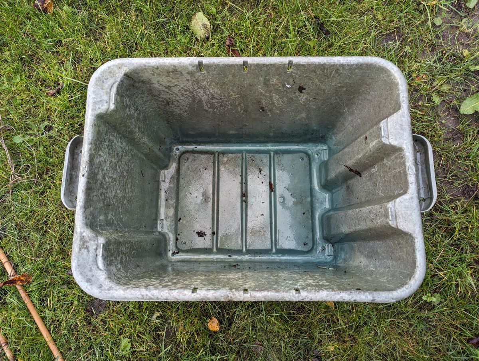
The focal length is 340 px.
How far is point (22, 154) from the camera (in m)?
0.741
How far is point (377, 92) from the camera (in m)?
0.504
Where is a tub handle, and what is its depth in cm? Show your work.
Location: (424, 172)
Edges: (420, 135), (428, 209)
Span in the image = sqrt((428 - 420)^2 + (209 - 135)^2) = 74 px
Actual span ≈ 11.2 cm
Depth = focal length * actual span / span in the image = 340 * 11.2 / 74 = 51.5 cm
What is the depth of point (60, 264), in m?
0.701
